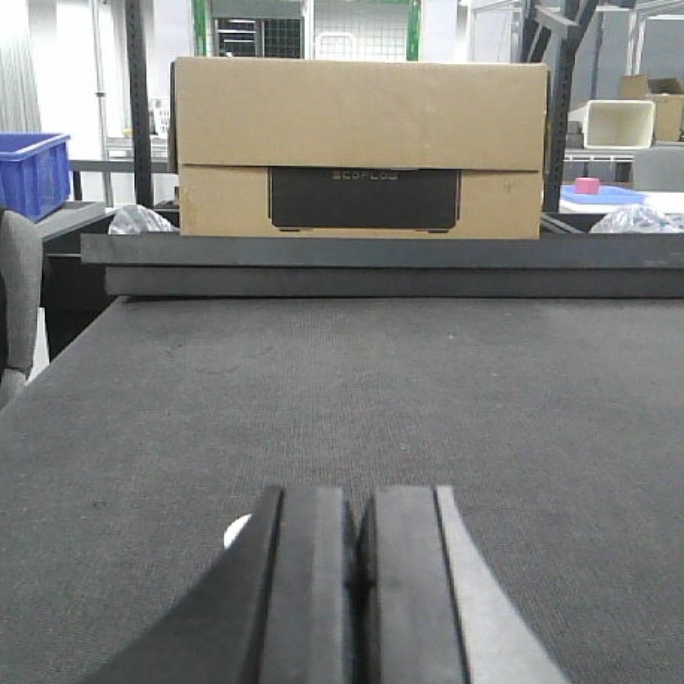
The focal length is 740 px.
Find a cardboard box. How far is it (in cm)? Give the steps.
Location: (312, 148)
Endpoints: (179, 146), (543, 150)
Size in pixels = √((543 − 179)² + (150 − 146)²) = 364 px
Physical size ≈ 44.8 cm
Distance from the camera = focal length × physical size ÷ size in pixels = 740 × 44.8 ÷ 364 = 91.1 cm
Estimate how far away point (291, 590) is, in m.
0.08
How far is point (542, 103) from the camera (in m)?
0.92
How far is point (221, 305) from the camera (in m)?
0.90
